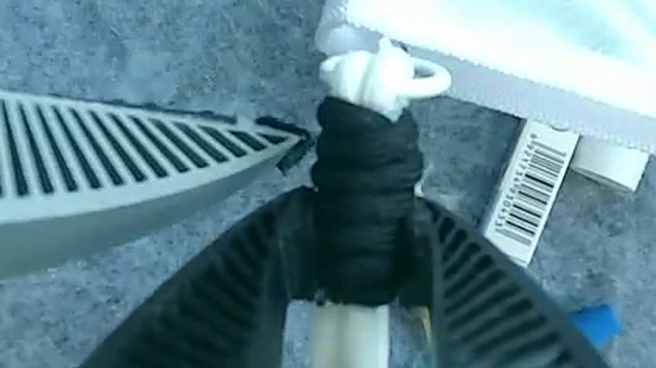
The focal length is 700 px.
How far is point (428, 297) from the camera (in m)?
0.105
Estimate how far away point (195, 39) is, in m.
0.213
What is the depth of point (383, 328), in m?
0.120
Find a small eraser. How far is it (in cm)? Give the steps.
Position in the image: (611, 165)
Edge pixels: (573, 151), (641, 174)
Span in the image = √((641 − 573)² + (174 − 151)²) = 72 px
True span ≈ 2.0 cm
Distance from the camera = focal length × true span ÷ span in the image = 700 × 2.0 ÷ 72 = 19.4 cm
